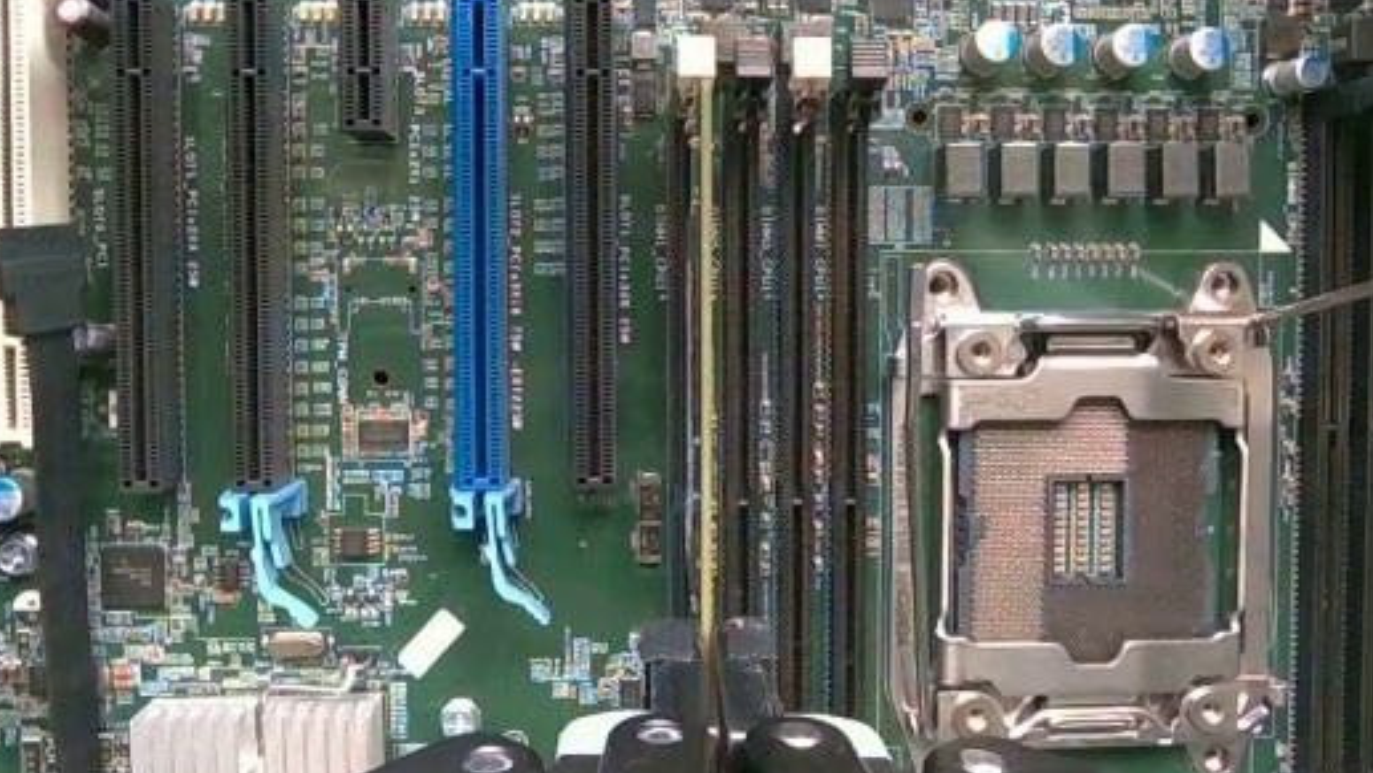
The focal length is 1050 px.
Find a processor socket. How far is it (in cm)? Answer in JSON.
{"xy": [1079, 532], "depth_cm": 20.1}
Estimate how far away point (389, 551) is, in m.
0.199
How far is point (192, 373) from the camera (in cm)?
19.7
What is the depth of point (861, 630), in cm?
20.1
